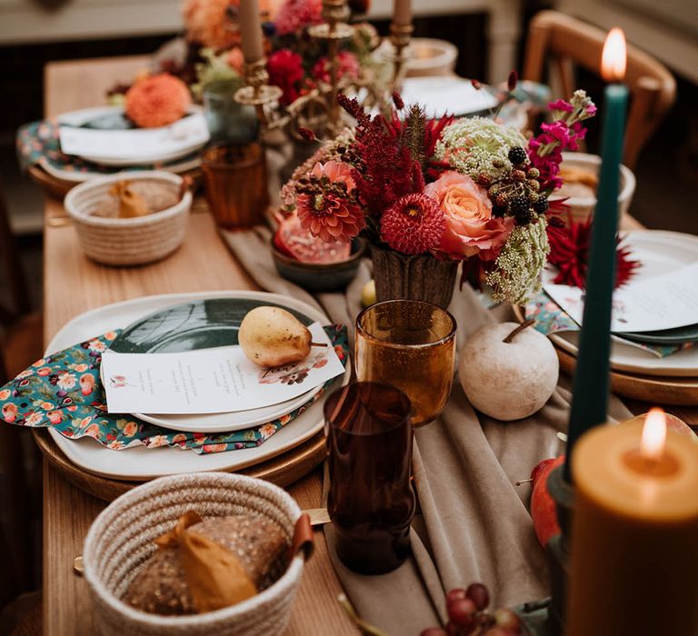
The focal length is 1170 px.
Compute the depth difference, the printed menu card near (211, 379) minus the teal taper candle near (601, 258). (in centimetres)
32.9 cm.
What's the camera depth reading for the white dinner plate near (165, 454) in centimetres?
95.5 cm.
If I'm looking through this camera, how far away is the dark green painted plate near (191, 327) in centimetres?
111.3 cm.
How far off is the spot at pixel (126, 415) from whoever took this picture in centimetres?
98.6 cm.
